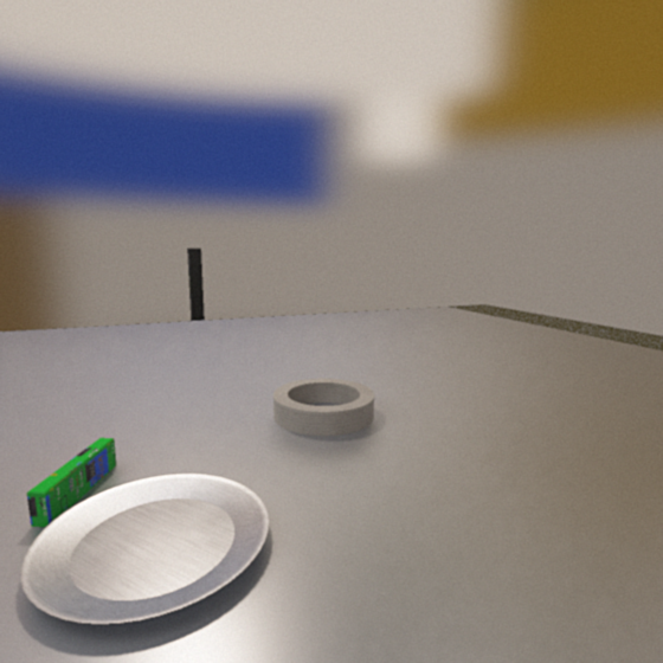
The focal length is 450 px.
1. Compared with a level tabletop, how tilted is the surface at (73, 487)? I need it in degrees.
Roughly 90°
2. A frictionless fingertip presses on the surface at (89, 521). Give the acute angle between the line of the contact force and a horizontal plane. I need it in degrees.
Roughly 71°
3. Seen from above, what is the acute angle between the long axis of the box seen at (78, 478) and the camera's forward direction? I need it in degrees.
Roughly 3°
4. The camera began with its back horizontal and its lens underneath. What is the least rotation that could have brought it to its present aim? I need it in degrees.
Roughly 79°
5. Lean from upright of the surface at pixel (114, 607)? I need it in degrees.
Roughly 70°
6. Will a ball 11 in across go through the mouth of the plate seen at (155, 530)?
No
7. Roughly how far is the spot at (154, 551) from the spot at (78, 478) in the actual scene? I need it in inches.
Roughly 4 in
